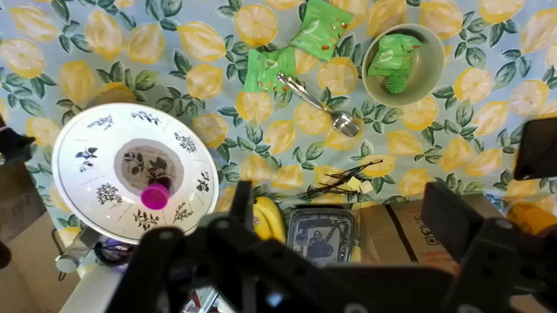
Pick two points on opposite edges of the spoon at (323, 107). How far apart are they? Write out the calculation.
Real span ≈ 20.0 cm
Edge pixels: (281, 73), (356, 133)
Span in pixels = √((356 − 281)² + (133 − 73)²) = 96 px
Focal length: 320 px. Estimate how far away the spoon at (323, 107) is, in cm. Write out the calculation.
Distance from the camera = focal length × real span / span in pixels = 320 × 20.0 / 96 = 66.7 cm
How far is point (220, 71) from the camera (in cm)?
62.6
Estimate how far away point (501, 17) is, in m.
0.59
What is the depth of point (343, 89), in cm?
64.5
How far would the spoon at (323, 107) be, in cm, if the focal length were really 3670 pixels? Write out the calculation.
Distance from the camera = focal length × real span / span in pixels = 3670 × 20.0 / 96 = 764.6 cm
